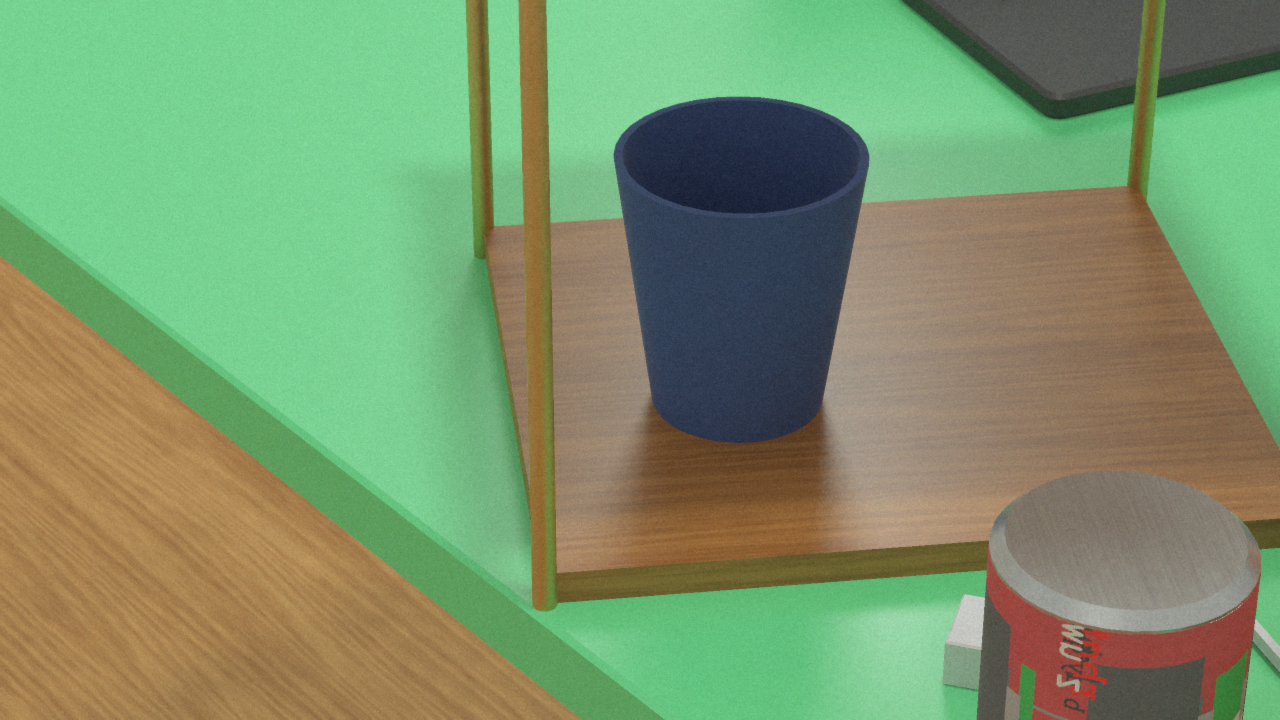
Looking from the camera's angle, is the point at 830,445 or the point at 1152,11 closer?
the point at 830,445

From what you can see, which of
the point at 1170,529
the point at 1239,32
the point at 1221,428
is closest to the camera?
the point at 1170,529

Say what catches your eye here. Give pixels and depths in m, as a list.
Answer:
- cup (735, 273): 1.044 m

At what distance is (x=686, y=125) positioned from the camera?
1.10 meters

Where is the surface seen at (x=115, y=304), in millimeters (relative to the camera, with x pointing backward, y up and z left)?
(-1206, 21, 198)

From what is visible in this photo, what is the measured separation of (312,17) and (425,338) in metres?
0.28

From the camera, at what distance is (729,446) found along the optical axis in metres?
1.09

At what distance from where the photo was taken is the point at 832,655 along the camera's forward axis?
1010 millimetres

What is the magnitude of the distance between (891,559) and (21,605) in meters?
1.39

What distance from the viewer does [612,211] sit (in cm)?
125.2

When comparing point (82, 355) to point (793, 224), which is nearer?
point (793, 224)

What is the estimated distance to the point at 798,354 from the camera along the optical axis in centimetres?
107.4

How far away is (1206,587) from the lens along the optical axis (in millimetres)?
854

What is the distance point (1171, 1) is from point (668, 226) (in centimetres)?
42.2

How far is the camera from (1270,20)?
53.88 inches

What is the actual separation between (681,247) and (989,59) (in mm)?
344

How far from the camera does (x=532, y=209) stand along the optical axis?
95.1 cm

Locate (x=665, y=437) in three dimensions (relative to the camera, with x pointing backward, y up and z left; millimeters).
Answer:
(-1094, -27, -9)
